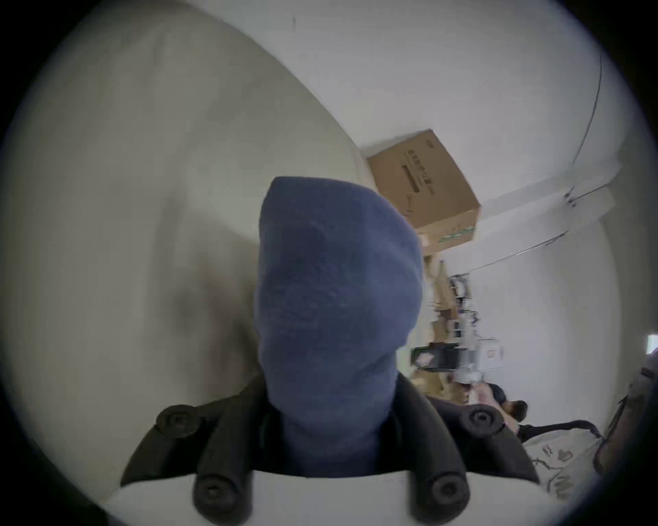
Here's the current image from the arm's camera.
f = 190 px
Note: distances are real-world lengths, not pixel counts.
- spatial distance point (488, 184) to point (235, 328): 2.339 meters
- point (220, 169) z distance from camera: 0.179 meters
- direct distance point (327, 102)–point (218, 204): 0.941 meters
